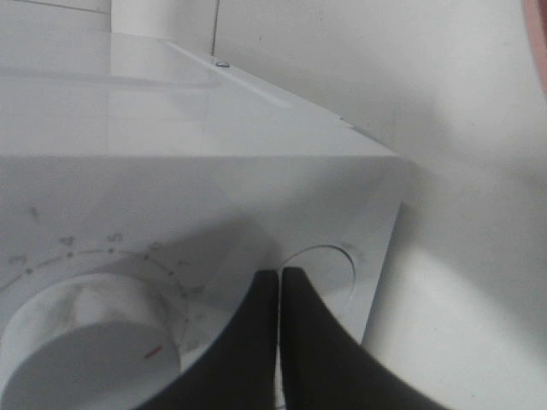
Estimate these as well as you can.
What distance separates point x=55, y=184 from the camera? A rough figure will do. 9 centimetres
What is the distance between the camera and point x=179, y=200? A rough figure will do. 10 centimetres
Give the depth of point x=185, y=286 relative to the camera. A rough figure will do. 11 centimetres
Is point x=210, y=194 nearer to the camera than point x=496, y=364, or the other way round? point x=210, y=194
